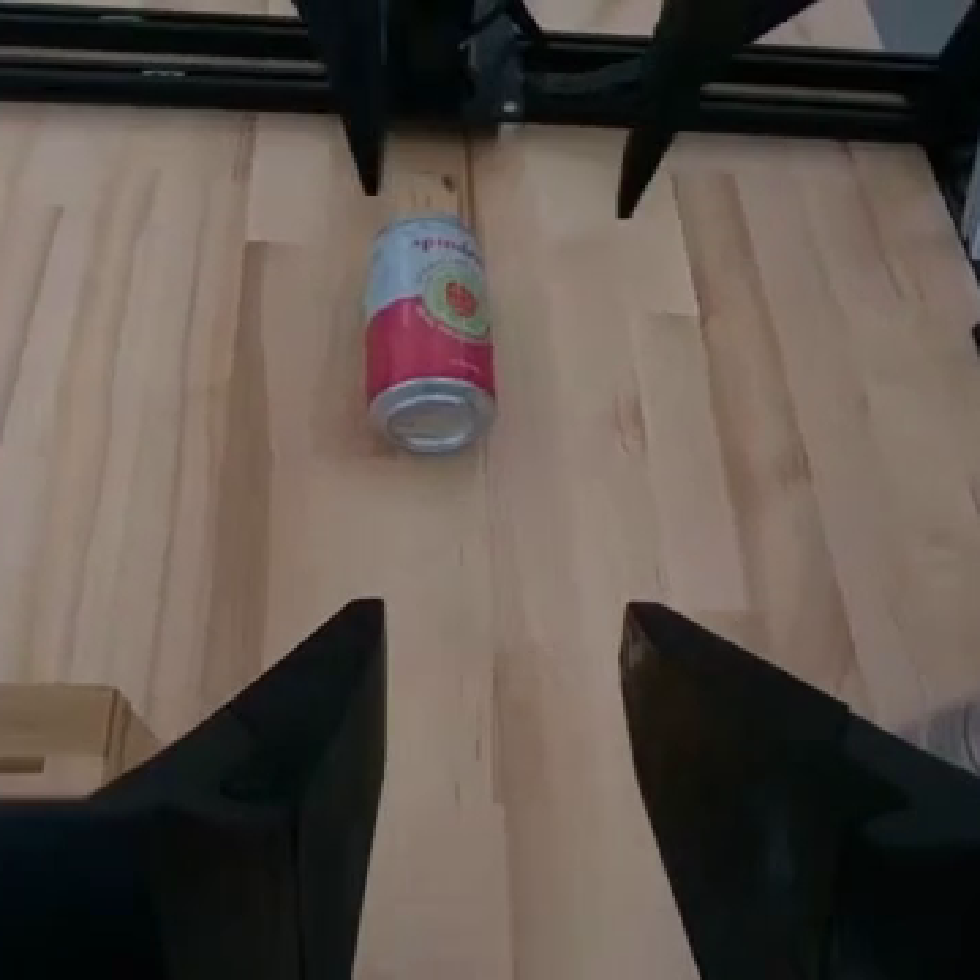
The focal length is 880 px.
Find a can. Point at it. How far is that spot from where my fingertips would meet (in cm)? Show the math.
Where the fingertips would meet: at (525, 651), depth ≈ 11.0 cm
Can: at (428, 325), depth ≈ 44.2 cm
Ahead = object depth - fingertip depth = 44.2 - 11.0 = 33.2 cm
Right of the fingertips ≈ -1.8 cm
Down from the fingertips ≈ -10.5 cm
Total distance = sqrt(ahead^2 + right^2 + down^2) = sqrt(33.2^2 + (-1.8)^2 + (-10.5)^2) = 34.9 cm
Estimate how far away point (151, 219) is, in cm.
53.5
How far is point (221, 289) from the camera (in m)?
0.514
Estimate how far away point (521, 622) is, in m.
0.436
